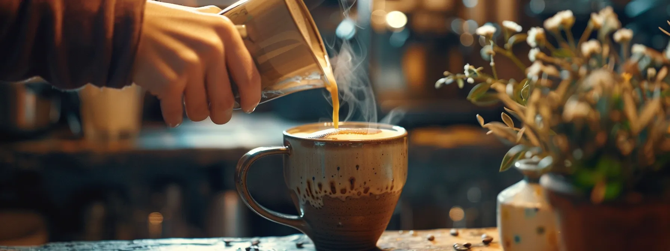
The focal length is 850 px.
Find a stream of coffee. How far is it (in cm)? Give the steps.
Pixel: (333, 96)
Edge pixels: (328, 69), (338, 127)
Span in the image = sqrt((338 - 328)^2 + (127 - 69)^2) = 59 px
Physical span ≈ 4.5 cm
Distance = focal length * physical span / span in the image = 850 * 4.5 / 59 = 64.8 cm
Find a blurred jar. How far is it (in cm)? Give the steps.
Pixel: (111, 112)
Edge pixels: (81, 114), (141, 109)
Span in the image = sqrt((141 - 81)^2 + (114 - 109)^2) = 60 px
Physical span ≈ 8.9 cm
Distance = focal length * physical span / span in the image = 850 * 8.9 / 60 = 126.1 cm
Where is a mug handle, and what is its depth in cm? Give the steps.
Pixel: (251, 200)
Edge pixels: (246, 153), (303, 231)
Span in the image = sqrt((303 - 246)^2 + (231 - 153)^2) = 97 px
Physical span ≈ 6.9 cm
Distance = focal length * physical span / span in the image = 850 * 6.9 / 97 = 60.5 cm
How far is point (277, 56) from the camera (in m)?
0.61
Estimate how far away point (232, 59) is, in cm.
59.2
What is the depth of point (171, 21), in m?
0.58
